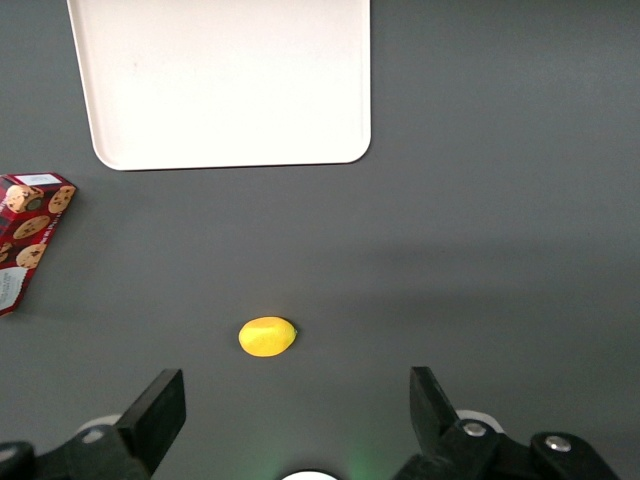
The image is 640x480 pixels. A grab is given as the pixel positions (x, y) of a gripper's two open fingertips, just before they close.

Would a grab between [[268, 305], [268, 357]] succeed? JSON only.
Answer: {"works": true}

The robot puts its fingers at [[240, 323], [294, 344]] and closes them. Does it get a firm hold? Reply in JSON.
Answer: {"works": true}

